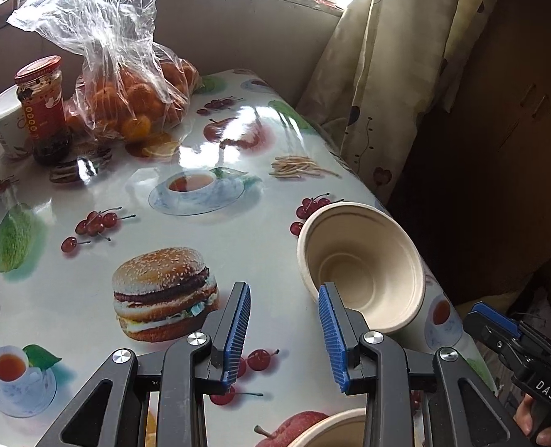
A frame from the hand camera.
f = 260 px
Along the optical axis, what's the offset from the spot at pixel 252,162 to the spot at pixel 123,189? -7.8 cm.
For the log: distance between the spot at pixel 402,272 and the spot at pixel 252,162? 22.5 cm.
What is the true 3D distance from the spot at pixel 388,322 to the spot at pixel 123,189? 29.9 cm.
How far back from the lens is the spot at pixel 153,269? 20.9 cm.
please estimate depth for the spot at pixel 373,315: 22.1 cm.
